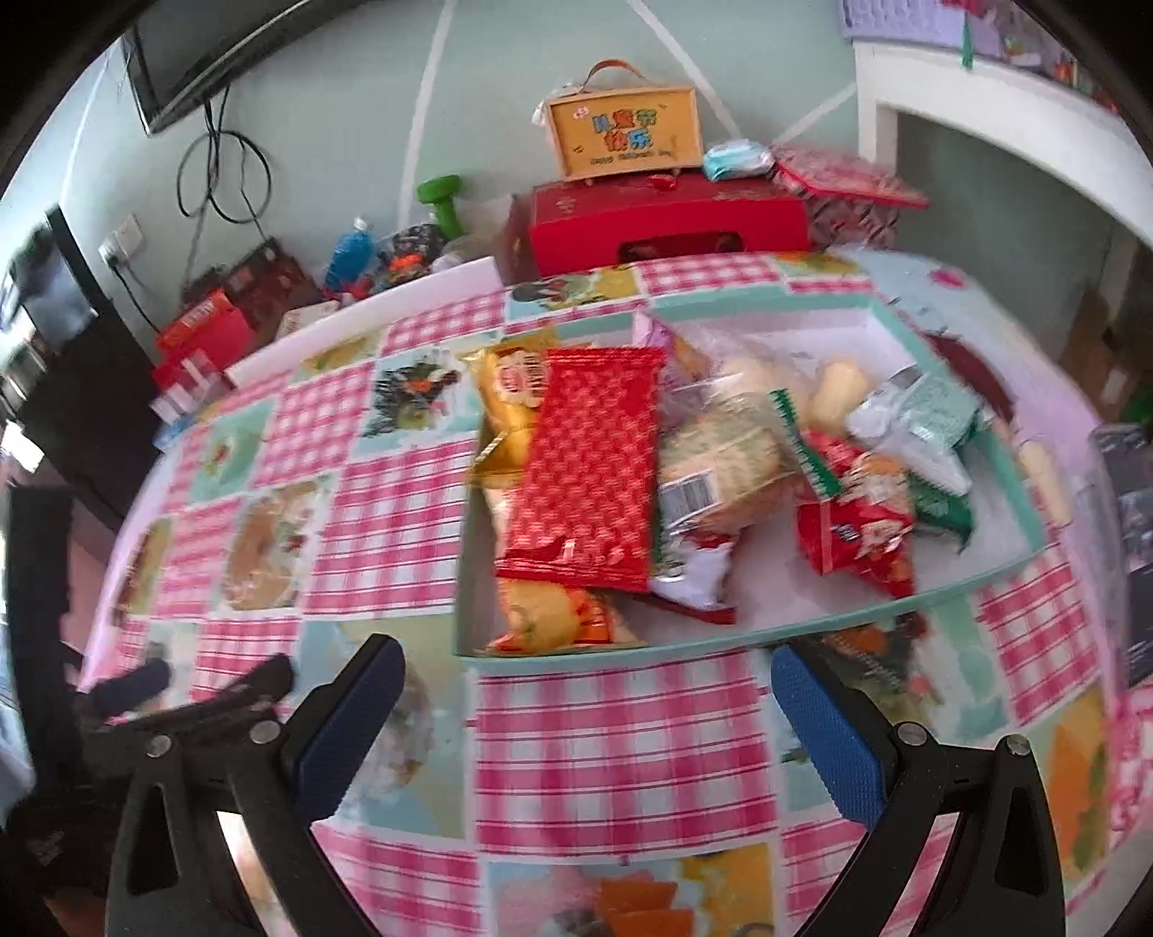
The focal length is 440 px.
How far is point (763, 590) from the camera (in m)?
0.186
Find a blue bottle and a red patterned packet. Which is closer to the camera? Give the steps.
Blue bottle: at (354, 251), depth ~ 55.1 cm
Red patterned packet: at (582, 515), depth ~ 17.7 cm
Compare the depths: 17.7 < 55.1
Closer to the camera: red patterned packet
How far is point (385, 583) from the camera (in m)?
0.234
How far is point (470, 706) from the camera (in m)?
0.185
